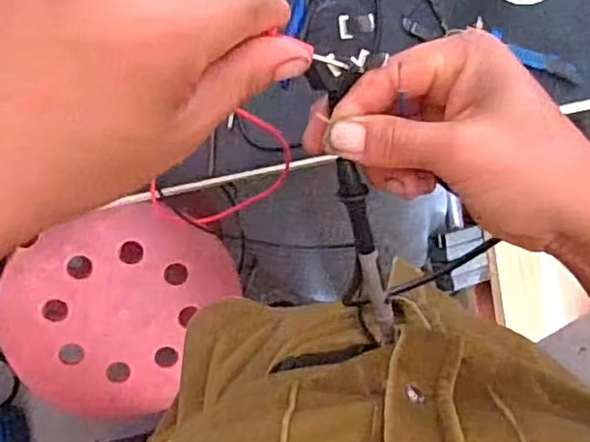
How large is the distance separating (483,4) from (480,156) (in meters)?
0.46

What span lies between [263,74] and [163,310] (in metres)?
0.70

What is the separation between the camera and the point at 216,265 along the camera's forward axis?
2.897ft

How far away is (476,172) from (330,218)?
0.67 m

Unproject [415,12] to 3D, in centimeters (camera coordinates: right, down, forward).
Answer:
(12.4, -21.4, 62.1)

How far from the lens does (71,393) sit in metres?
0.88

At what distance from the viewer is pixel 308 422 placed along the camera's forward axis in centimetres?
24.8

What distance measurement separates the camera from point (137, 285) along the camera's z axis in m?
0.87

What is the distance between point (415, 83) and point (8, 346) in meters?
0.77

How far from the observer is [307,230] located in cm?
90.0

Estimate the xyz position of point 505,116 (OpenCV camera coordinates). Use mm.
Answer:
(77, -39, 223)

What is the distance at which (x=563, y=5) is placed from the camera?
625mm

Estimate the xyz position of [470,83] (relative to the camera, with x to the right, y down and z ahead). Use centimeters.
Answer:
(6.8, -5.4, 23.6)

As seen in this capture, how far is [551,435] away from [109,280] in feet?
2.34

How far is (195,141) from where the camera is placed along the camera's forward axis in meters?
0.21

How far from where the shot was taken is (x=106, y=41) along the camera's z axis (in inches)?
7.00

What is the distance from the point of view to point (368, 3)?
2.045ft
